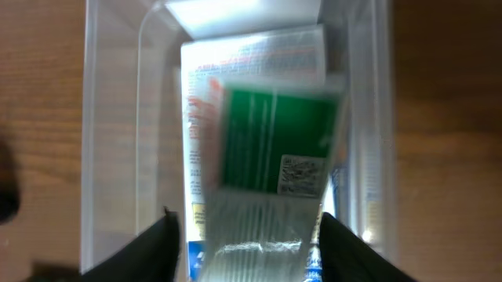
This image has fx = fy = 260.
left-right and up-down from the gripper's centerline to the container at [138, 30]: Left by 4 in / up by 3 in
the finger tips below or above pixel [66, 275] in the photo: Above
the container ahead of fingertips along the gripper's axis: 7 in
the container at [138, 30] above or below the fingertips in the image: Above
